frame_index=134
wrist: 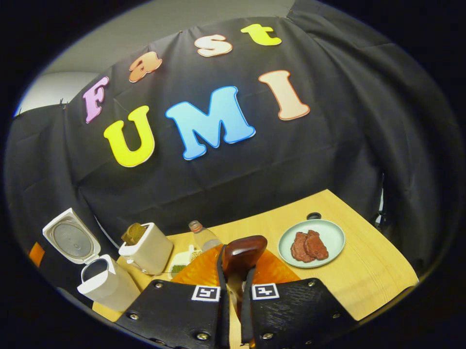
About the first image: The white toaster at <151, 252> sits 45 cm from the camera.
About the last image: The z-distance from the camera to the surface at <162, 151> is 70 cm.
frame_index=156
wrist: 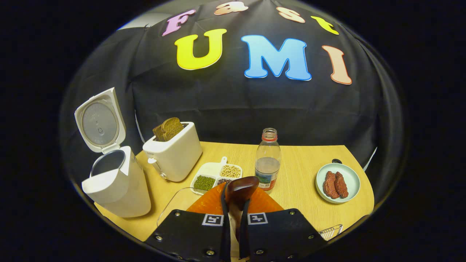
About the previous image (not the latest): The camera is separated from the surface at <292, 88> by 61 cm.
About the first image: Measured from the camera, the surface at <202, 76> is 61 cm away.
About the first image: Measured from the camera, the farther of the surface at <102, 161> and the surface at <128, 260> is the surface at <102, 161>.
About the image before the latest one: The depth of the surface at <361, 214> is 68 cm.
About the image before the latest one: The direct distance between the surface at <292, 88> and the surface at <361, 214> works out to 90 cm.
